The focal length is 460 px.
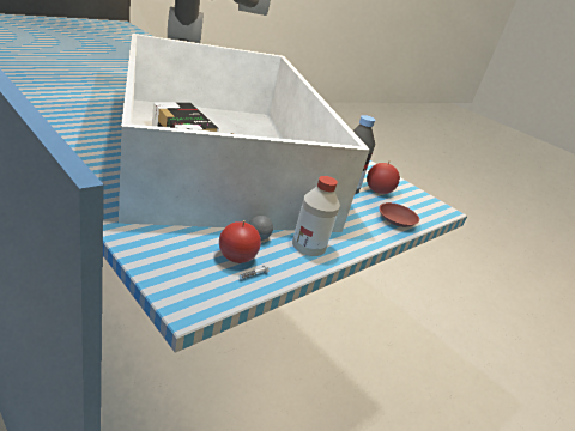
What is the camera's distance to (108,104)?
1.162 metres

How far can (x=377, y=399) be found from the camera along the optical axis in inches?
61.14

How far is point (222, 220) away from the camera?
0.794 meters

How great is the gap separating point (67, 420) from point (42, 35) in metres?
1.440

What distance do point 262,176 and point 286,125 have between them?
451mm

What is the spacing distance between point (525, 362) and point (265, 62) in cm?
153.7

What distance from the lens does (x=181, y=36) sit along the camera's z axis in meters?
1.305

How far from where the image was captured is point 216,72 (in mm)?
1237

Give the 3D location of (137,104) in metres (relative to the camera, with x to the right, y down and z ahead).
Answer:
(-0.395, -0.291, 1.195)

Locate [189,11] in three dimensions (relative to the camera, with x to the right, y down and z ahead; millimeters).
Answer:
(-267, -557, 1251)

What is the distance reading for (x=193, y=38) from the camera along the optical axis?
51.70 inches

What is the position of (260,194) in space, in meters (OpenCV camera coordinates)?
(-0.047, -0.036, 0.784)

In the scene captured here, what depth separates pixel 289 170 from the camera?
0.772 meters

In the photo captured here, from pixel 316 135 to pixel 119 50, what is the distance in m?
0.981

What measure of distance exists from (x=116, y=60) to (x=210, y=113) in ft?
1.585

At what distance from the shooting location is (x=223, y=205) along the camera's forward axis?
2.549ft

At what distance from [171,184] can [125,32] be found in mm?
1379

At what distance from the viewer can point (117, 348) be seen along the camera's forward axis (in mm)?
1483
